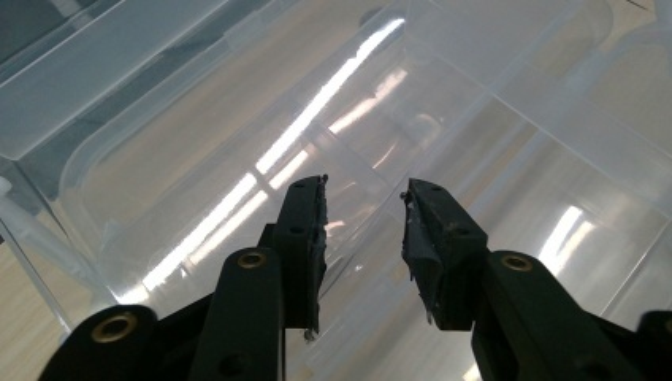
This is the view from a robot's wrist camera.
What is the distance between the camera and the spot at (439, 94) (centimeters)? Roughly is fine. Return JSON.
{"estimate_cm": 30}
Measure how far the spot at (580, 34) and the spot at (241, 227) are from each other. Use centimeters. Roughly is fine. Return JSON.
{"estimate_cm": 35}
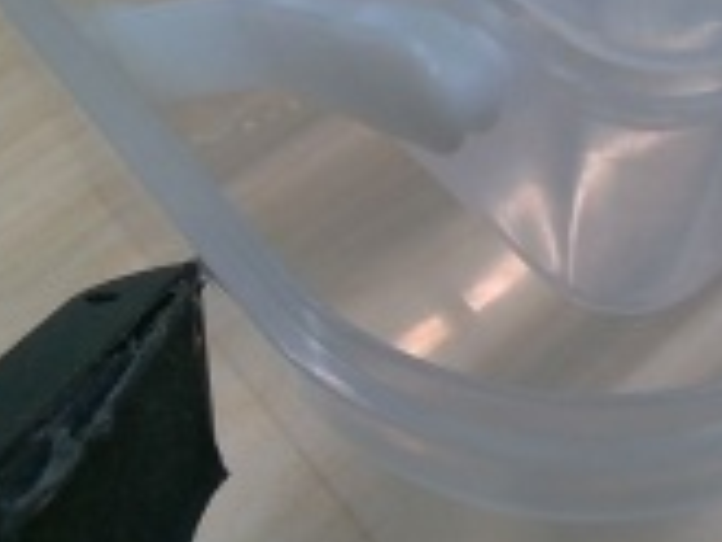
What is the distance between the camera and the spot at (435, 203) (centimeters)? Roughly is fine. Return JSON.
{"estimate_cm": 21}
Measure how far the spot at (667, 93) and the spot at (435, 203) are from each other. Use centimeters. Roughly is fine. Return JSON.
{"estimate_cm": 6}
